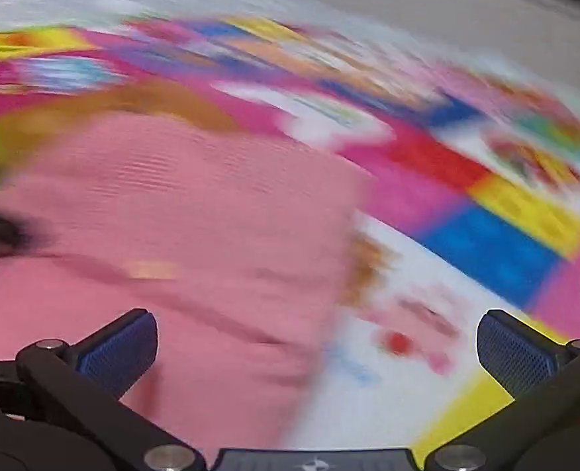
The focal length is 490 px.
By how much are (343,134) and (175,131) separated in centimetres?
19.4

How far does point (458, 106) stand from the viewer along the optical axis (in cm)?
61.0

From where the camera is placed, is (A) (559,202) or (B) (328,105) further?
(B) (328,105)

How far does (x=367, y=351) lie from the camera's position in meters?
0.23

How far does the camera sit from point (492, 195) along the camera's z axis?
1.293ft

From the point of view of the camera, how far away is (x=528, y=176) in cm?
45.6

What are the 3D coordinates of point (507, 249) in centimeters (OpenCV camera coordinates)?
(15.4, 1.2, 32.7)

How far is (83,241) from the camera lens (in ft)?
0.73

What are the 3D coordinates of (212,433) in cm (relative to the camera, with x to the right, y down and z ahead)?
(-2.8, 7.0, 16.2)

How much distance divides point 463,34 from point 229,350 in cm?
213.9

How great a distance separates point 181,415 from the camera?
6.50 inches

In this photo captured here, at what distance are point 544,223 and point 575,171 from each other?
7.35 inches

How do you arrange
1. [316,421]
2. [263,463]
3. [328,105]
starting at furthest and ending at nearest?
[328,105], [316,421], [263,463]

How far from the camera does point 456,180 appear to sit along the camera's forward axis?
0.41 meters

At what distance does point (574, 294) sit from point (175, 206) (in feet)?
0.85

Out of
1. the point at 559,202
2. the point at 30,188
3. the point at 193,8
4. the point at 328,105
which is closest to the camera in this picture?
the point at 30,188

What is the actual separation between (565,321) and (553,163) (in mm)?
309

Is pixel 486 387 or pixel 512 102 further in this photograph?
pixel 512 102

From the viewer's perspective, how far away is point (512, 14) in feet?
5.95

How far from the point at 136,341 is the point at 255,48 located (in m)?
0.63

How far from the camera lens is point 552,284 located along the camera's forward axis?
298 mm

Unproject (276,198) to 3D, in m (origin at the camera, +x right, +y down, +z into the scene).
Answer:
(-0.007, -0.019, 0.250)
